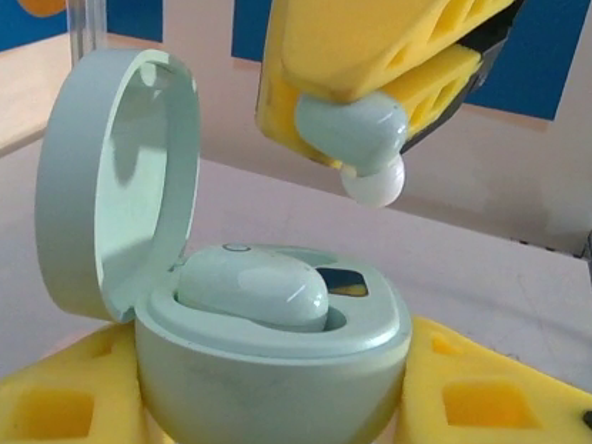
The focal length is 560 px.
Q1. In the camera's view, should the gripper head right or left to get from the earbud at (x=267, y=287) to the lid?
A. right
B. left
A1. B

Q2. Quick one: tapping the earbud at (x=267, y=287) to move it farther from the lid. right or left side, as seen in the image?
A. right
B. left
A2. B

